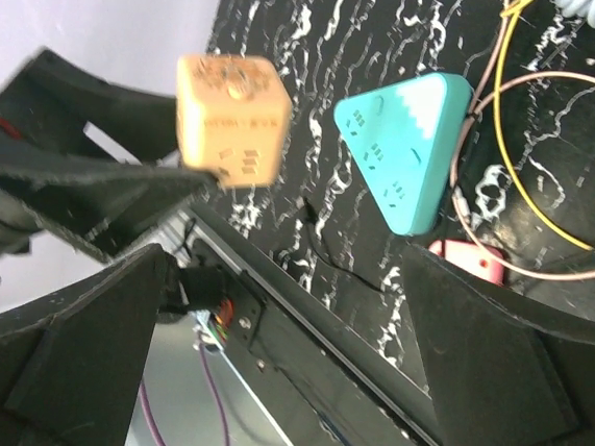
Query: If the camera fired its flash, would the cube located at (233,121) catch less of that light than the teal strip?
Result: no
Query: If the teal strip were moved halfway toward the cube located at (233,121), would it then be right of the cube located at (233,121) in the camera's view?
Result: yes
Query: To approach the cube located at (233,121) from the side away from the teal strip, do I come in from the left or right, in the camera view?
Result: left
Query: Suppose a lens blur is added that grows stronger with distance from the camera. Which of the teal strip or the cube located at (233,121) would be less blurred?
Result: the cube
